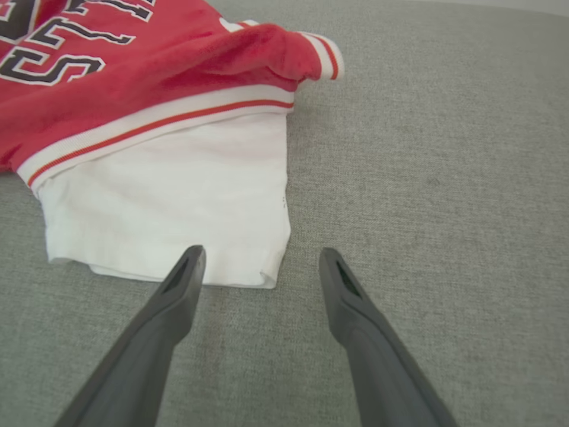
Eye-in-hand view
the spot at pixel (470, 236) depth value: 5.8 in.
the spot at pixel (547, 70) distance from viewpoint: 9.1 in.
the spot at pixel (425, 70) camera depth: 8.5 in.
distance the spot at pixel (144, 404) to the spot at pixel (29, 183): 5.6 in.
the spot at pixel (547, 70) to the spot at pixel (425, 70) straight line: 4.2 in.
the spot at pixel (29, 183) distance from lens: 5.5 in.
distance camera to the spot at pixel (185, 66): 5.3 in.
